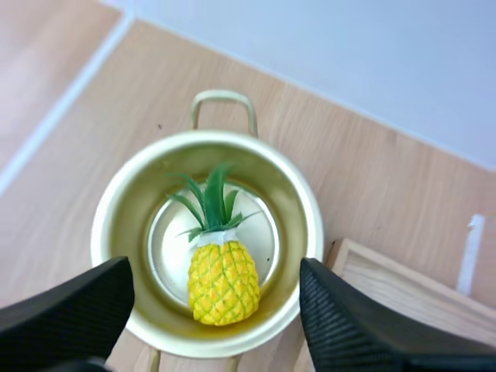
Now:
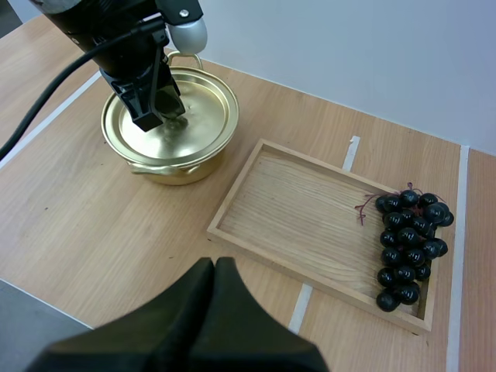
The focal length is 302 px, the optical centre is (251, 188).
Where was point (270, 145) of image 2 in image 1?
[360, 252]
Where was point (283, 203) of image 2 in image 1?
hidden
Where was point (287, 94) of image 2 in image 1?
[372, 135]
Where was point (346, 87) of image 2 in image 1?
[475, 137]
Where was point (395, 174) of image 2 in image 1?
out of view
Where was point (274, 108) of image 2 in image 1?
[355, 162]
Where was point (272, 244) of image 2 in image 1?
out of view
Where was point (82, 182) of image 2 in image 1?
hidden
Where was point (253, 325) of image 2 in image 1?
on the gripper
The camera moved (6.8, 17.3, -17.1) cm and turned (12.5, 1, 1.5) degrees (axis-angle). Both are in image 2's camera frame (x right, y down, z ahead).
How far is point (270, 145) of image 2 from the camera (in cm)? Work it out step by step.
Match in image 1: (360, 252)
Lens distortion: small
With the camera's turn undone = (360, 252) rotated by (-12.5, -1, -1.5) degrees = (364, 322)
Disparity in y = 322 - 145 = 177 px
Pixels from centre = 322 - 188 = 134 px
Depth = (focal length * move down - pixels from centre * move ahead) / disparity = (302 * 17.3 - 134 * (-17.1)) / 177 = (5224.6 - (-2291.4)) / 177 = 7516 / 177 = 42.5 cm
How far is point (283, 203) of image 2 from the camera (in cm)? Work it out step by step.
Match in image 1: hidden, so can't triangulate
Depth: about 39.6 cm
